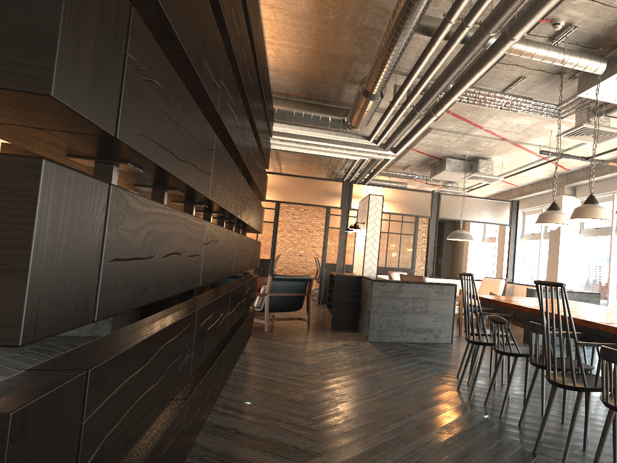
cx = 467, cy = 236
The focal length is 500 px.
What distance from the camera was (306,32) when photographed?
4556mm

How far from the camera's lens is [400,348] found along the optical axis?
629 cm

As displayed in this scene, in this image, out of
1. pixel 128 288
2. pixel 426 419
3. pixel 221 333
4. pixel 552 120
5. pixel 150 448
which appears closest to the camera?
pixel 128 288

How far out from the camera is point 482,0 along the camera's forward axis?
3111mm

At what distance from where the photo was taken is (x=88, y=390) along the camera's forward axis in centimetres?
103

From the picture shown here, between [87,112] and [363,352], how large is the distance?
5230mm

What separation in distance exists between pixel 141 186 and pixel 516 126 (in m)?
5.67

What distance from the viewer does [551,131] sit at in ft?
23.6

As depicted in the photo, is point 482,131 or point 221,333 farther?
point 482,131

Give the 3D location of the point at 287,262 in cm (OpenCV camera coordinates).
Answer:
(-530, 77, 1479)

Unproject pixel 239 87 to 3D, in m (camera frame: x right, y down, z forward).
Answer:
(-1.39, -0.91, 3.04)

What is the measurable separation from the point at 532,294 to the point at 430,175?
404cm

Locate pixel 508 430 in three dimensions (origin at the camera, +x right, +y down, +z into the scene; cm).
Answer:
(28, 131, 338)

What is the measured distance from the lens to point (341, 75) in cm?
556

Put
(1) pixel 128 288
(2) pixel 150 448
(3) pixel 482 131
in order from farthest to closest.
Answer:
(3) pixel 482 131, (2) pixel 150 448, (1) pixel 128 288

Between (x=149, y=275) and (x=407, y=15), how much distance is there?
2715 millimetres

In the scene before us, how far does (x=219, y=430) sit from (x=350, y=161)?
8039 millimetres

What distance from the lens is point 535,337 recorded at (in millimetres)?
3373

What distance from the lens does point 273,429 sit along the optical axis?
3079 mm

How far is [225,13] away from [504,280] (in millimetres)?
8307

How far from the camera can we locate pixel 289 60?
5.25m

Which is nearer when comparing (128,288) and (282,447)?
(128,288)
